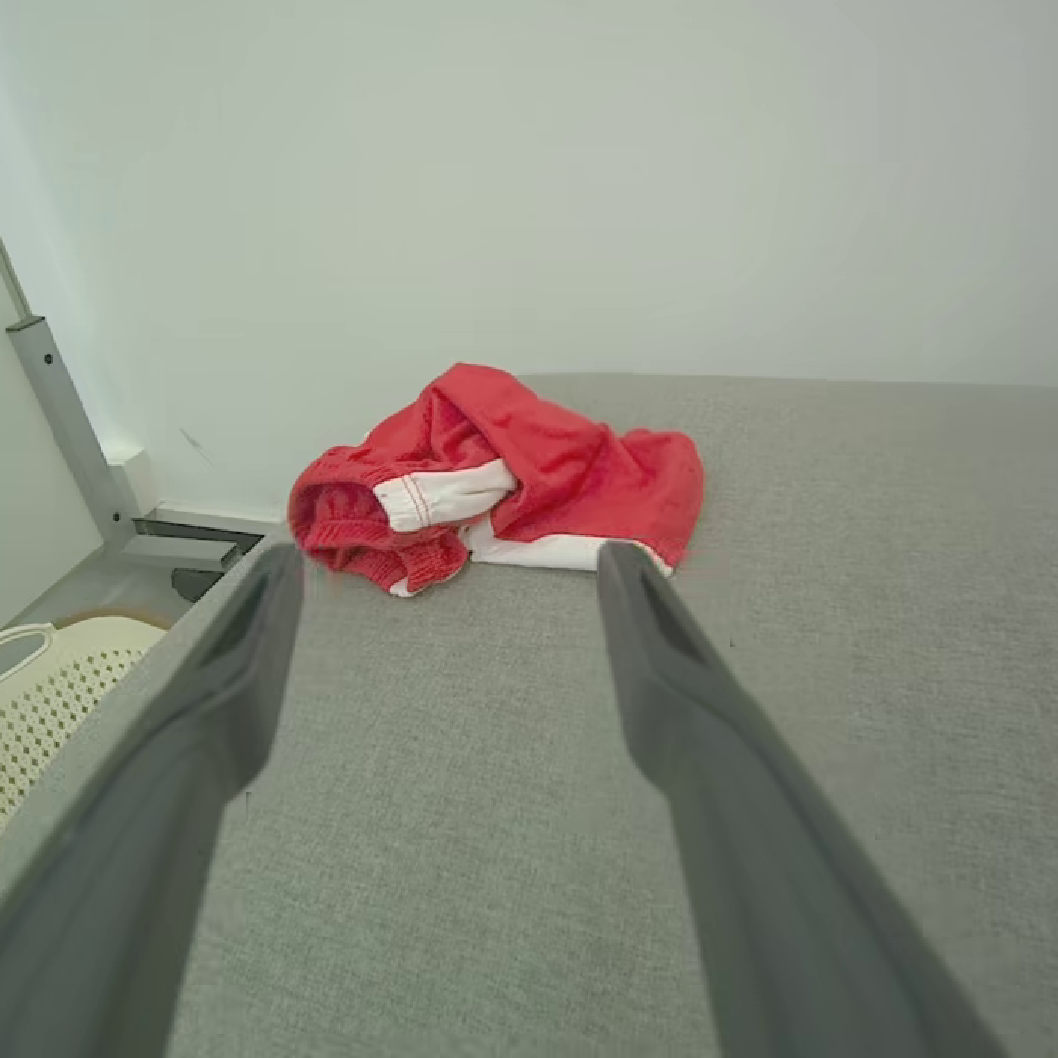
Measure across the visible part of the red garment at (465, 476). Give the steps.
Actual size ≈ 20.1 cm
Edges: (293, 492), (697, 455)
Apparent size = √((697 − 293)² + (492 − 455)²) = 406 px
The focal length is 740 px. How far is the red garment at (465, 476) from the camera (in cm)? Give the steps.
Depth = focal length × actual size ÷ apparent size = 740 × 20.1 ÷ 406 = 36.6 cm
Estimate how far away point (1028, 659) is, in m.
0.255
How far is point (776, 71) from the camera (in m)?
0.547
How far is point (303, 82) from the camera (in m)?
0.685
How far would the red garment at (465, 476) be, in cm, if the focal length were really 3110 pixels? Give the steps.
Depth = focal length × actual size ÷ apparent size = 3110 × 20.1 ÷ 406 = 154.0 cm
